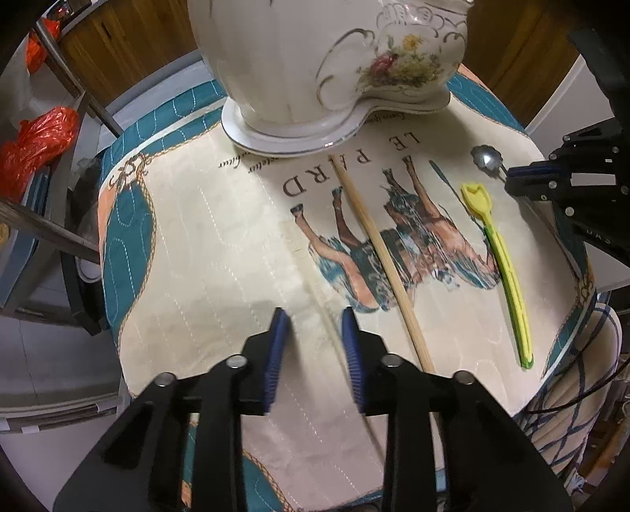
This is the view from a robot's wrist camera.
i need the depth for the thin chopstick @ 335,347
About 12.1 cm.
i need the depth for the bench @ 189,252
About 13.6 cm.
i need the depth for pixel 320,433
About 10.8 cm.
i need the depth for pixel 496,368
About 11.1 cm.
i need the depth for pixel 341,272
About 13.1 cm.
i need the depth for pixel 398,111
About 16.4 cm.
